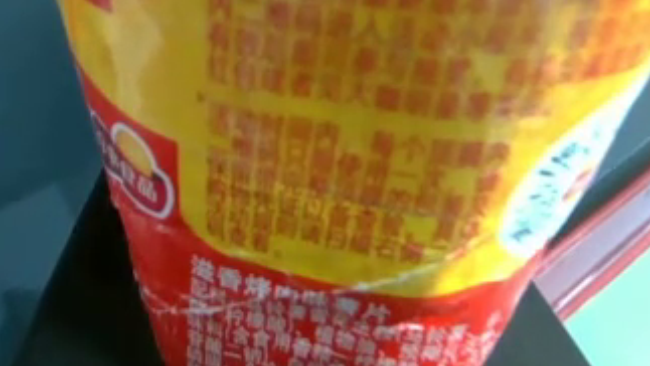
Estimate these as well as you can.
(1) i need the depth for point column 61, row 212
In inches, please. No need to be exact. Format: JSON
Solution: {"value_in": 10}
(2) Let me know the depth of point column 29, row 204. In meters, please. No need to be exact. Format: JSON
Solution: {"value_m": 0.26}
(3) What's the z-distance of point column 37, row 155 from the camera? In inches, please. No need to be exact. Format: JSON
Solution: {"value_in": 11}
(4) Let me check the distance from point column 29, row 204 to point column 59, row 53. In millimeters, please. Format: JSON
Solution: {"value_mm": 87}
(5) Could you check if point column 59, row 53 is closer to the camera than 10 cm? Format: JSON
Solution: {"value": false}
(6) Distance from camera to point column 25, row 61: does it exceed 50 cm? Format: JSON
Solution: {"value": false}
